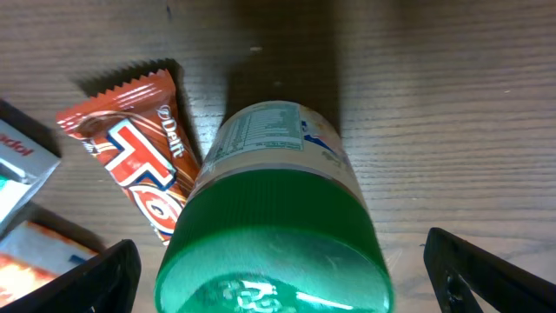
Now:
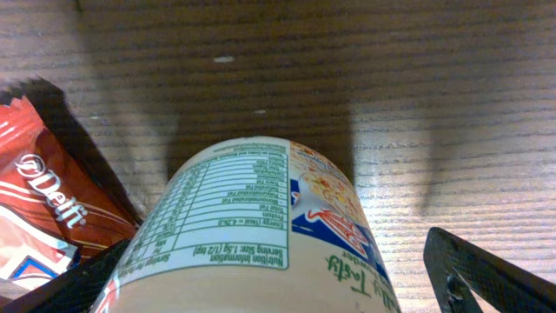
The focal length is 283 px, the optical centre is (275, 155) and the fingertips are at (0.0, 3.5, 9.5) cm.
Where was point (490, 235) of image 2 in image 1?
[436, 177]
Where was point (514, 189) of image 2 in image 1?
[450, 142]
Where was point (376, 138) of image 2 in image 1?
[353, 103]
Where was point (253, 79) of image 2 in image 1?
[273, 62]
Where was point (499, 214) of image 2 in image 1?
[441, 161]
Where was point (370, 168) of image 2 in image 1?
[349, 124]
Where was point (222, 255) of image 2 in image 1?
[271, 145]
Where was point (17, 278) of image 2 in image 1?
[137, 184]
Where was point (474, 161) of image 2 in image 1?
[420, 120]
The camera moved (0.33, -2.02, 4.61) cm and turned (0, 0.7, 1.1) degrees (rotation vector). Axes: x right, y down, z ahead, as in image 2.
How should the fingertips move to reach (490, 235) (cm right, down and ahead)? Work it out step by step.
In image 1: (436, 177)
Lens distortion: small
Corrected for the turn = (436, 177) rotated by (0, -0.7, -1.1) degrees = (432, 174)
Disparity in y = 174 - 235 = -61 px
Pixels from centre = 174 - 155 = 19 px
Depth = (focal length * move down - pixels from centre * move ahead) / disparity = (283 * (-2.02) - 19 * 4.61) / (-61) = (-571.66 - 87.59) / (-61) = -659.25 / (-61) = 10.8 cm
Right of the camera = (x - centre x) * depth / focal length = (490 - 275) * 10.8 / 283 = 8.2 cm
Down from the camera = (y - centre y) * depth / focal length = (235 - 155) * 10.8 / 283 = 3.1 cm
From the fingertips = (right, down, depth) - fingertips = (8.2, 3.1, 10.8) - (0.0, 3.5, 9.5) = (8.2, -0.4, 1.3) cm
If I closed now, would that point be between the fingertips? no
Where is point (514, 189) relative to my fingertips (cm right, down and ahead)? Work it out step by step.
In image 1: (450, 142)
Lens distortion: small
Corrected for the turn = (450, 142) rotated by (0, -0.7, -1.1) degrees = (445, 139)
Disparity in x = 445 - 514 = -69 px
Pixels from centre = 445 - 275 = 170 px
Depth = (focal length * move right - pixels from centre * move ahead) / disparity = (283 * 0.33 - 170 * 4.61) / (-69) = (93.39 - 783.7) / (-69) = -690.31 / (-69) = 10.0 cm
Right of the camera ~ 8.6 cm
Down from the camera ~ 1.2 cm
From the fingertips = (right, down, depth) - fingertips = (8.6, 1.2, 10.0) - (0.0, 3.5, 9.5) = (8.6, -2.3, 0.5) cm
If I closed now, would that point be between the fingertips? no
